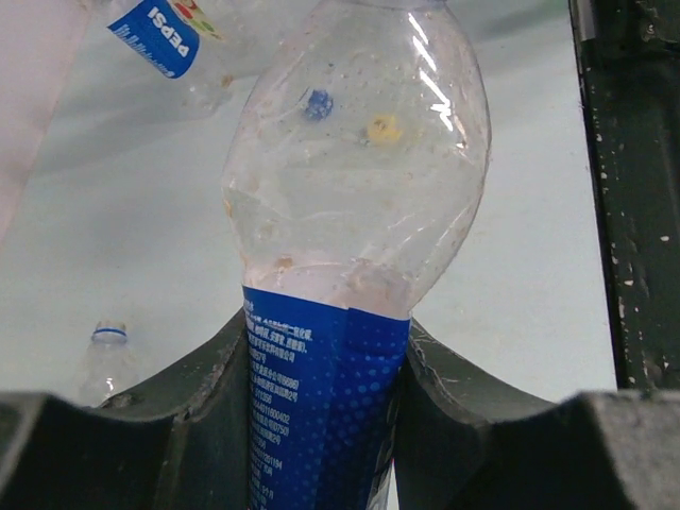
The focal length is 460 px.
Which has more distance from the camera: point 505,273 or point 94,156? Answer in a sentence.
I'd go with point 94,156.
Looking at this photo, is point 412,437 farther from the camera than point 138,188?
no
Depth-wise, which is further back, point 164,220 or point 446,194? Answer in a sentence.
The more distant is point 164,220.
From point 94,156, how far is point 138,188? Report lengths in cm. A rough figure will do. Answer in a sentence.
It's about 12 centimeters.
